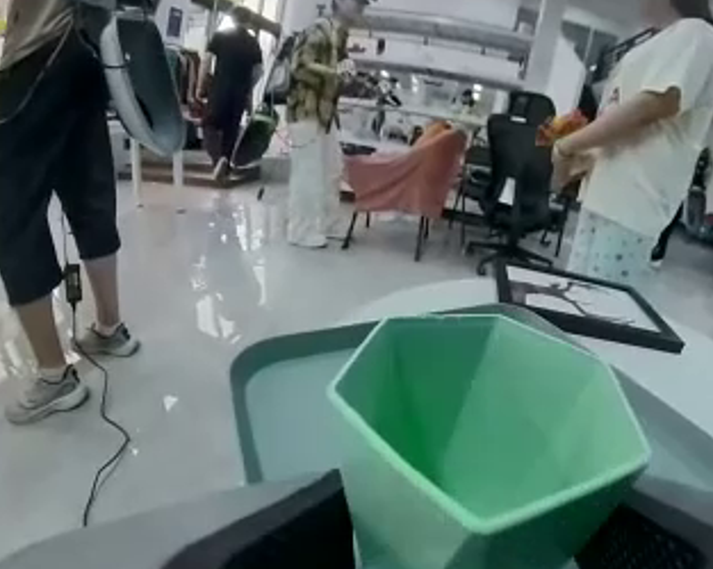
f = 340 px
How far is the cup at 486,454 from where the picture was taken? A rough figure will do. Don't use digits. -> four inches
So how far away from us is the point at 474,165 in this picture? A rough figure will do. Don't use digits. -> one hundred eight inches
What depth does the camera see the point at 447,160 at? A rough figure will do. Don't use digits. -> seventy-nine inches
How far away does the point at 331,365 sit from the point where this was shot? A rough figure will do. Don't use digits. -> nine inches
